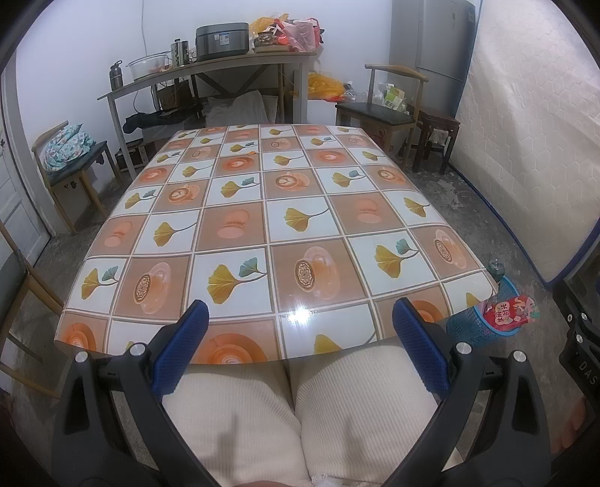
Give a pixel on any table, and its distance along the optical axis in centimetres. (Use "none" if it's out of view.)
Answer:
(263,210), 33 cm
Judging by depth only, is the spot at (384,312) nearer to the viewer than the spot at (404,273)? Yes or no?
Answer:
Yes
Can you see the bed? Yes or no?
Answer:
No
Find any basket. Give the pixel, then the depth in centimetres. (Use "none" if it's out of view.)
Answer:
(469,326), 51 cm
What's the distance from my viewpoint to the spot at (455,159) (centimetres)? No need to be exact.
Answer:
147 cm
